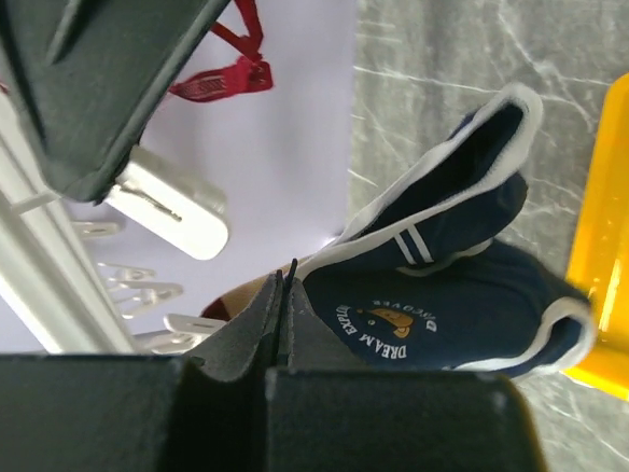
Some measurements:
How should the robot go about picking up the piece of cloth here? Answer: Pinch a fold of the fabric gently and lift slowly, making sure it doesn't snag on anything nearby.
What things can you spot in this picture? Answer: There is a dark navy fabric item with pale trim, several white clips, a red strap, part of a yellow container and the dark gripper parts, over a grey marbled surface.
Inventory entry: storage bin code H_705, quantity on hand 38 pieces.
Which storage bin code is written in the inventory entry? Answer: H_705
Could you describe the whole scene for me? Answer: A close-up view shows a crumpled navy fabric item with pale edging and a printed design, lying partly on a grey marbled surface. White clips and a red strap sit on the left by a pale lavender area, and the edge of something yellow shows on the right. Dark gripper parts reach into the view from the top left and the bottom.
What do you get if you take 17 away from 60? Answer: 43
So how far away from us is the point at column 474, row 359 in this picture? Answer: ~18.4cm.
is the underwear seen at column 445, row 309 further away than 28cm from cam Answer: No.
